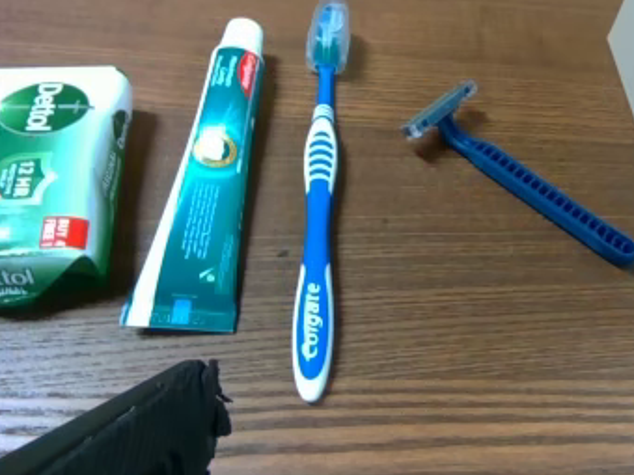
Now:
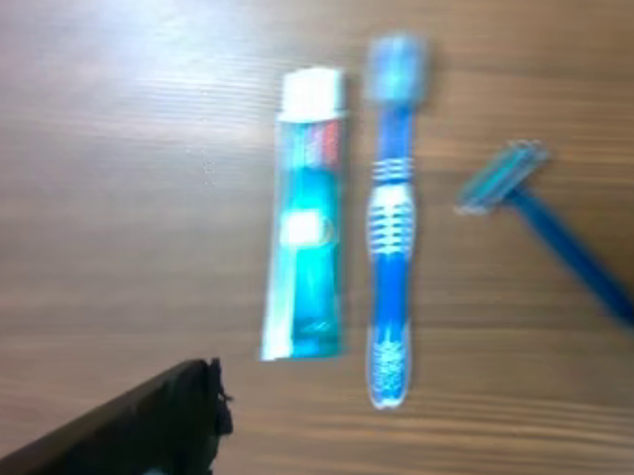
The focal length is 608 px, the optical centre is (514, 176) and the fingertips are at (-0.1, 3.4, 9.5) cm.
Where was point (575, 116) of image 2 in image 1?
[496, 89]
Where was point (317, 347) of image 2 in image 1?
[191, 313]
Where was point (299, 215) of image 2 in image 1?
[206, 130]
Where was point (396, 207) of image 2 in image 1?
[321, 134]
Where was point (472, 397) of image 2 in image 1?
[435, 384]
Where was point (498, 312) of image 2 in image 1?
[452, 266]
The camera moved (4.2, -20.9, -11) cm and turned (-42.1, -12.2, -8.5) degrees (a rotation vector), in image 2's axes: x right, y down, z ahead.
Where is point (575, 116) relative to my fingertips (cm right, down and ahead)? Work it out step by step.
Match in image 1: (496, 89)
Lens distortion: small
With the camera's turn undone = (496, 89) rotated by (42.1, 12.2, 8.5) degrees = (730, -557)
Shift in y = -557 - 116 = -673 px
Pixels from centre = -557 - 176 = -733 px
Depth = (focal length * move down - pixels from centre * move ahead) / shift = (608 * (-20.9) - (-733) * (-11)) / (-673) = (-12707.2 - 8063) / (-673) = -20770.2 / (-673) = 30.9 cm
Right of the camera = (x - centre x) * depth / focal length = (575 - 514) * 30.9 / 608 = 3.1 cm
Down from the camera = (y - centre y) * depth / focal length = (116 - 176) * 30.9 / 608 = -3.0 cm
From the fingertips = (right, down, depth) - fingertips = (3.1, -3.0, 30.9) - (-0.1, 3.4, 9.5) = (3.2, -6.4, 21.4) cm
Is that point where the fingertips would close? no
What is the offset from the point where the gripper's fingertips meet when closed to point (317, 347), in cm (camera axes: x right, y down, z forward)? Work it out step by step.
Match in image 1: (191, 313)
Lens distortion: small
With the camera's turn undone = (191, 313) rotated by (42.1, 12.2, 8.5) degrees = (332, -204)
Shift in y = -204 - 347 = -551 px
Pixels from centre = -204 - 176 = -380 px
Depth = (focal length * move down - pixels from centre * move ahead) / shift = (608 * (-20.9) - (-380) * (-11)) / (-551) = (-12707.2 - 4180) / (-551) = -16887.2 / (-551) = 30.6 cm
Right of the camera = (x - centre x) * depth / focal length = (317 - 514) * 30.6 / 608 = -9.9 cm
Down from the camera = (y - centre y) * depth / focal length = (347 - 176) * 30.6 / 608 = 8.6 cm
From the fingertips = (right, down, depth) - fingertips = (-9.9, 8.6, 30.6) - (-0.1, 3.4, 9.5) = (-9.8, 5.2, 21.1) cm
Is that point where the fingertips would close? no
